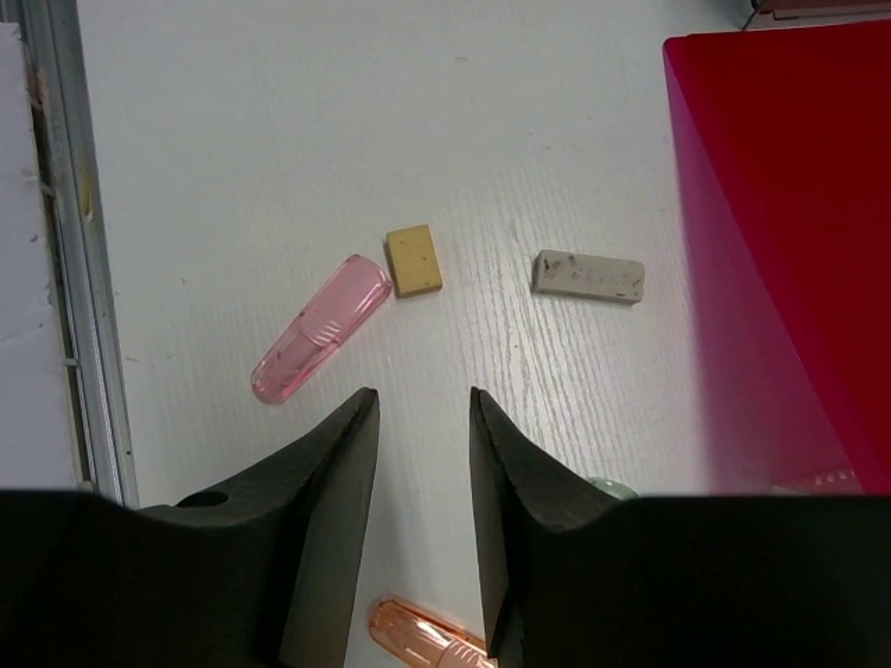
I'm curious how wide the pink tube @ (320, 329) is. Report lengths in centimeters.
2.5 cm wide.
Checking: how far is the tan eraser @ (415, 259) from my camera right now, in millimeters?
About 273 mm from the camera.
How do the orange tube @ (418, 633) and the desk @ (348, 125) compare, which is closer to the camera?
Looks like the orange tube.
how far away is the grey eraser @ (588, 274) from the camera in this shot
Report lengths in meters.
About 0.276 m from the camera.
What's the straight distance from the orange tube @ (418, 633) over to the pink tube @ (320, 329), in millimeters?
The distance is about 150 mm.
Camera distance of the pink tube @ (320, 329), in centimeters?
It's roughly 26.7 cm from the lens.
